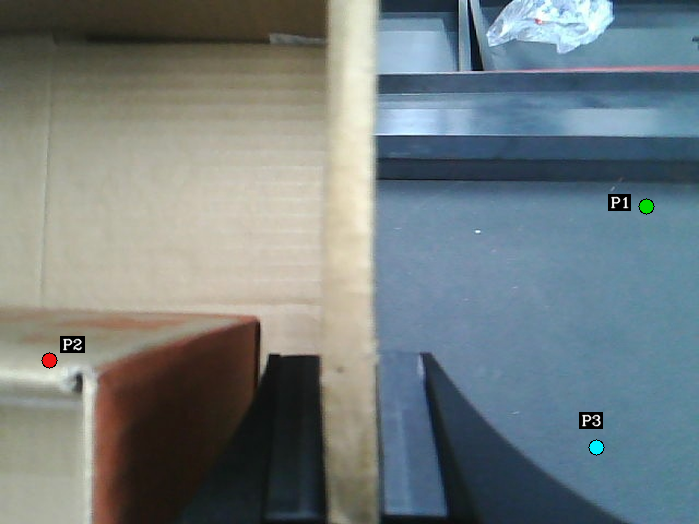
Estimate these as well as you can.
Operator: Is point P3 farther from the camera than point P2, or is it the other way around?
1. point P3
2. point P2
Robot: 1
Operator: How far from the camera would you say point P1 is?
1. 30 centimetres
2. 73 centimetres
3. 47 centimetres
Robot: 2
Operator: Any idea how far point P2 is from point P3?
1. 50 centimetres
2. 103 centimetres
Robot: 1
